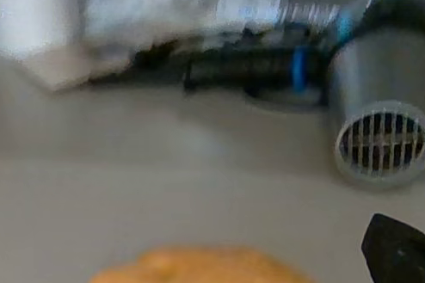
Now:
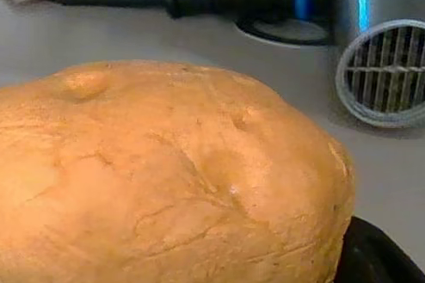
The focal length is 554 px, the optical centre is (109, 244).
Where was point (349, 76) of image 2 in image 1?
[345, 151]
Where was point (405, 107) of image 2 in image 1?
[392, 172]
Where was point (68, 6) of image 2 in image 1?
[93, 89]
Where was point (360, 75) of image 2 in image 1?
[353, 149]
